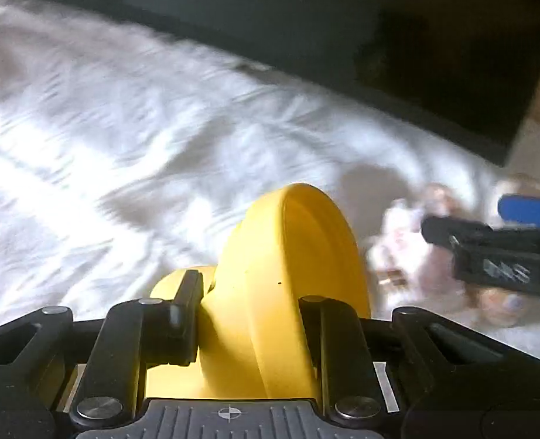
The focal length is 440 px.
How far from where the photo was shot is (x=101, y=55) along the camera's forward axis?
0.40 metres

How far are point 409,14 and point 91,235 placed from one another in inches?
13.05

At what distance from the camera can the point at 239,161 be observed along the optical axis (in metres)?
0.35

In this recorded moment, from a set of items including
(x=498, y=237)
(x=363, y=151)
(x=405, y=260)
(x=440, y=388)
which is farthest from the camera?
(x=363, y=151)

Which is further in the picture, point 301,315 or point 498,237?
point 498,237

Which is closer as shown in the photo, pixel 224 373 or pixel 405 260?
pixel 224 373

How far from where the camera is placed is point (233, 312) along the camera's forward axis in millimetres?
105

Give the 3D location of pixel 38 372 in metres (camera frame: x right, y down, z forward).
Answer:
(-0.040, 0.029, 0.067)

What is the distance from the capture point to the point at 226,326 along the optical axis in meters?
0.10

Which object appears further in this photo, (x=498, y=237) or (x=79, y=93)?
(x=79, y=93)

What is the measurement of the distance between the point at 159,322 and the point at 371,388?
0.05m

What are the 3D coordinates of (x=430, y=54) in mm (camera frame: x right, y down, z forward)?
(154, -150, 373)

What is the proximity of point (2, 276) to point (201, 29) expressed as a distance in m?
0.31

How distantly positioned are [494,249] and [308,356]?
161 mm

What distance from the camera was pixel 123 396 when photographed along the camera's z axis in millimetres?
64

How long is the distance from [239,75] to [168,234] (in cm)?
22.3

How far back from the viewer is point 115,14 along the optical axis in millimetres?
431

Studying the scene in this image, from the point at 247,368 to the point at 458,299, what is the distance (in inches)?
11.48

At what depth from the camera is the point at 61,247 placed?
267 millimetres

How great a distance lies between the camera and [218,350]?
10.6 cm

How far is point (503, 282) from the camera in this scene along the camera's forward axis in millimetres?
206

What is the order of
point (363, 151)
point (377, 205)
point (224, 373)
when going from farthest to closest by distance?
point (363, 151) → point (377, 205) → point (224, 373)

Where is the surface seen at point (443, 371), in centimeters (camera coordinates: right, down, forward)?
(3.2, 2.8, 7.3)
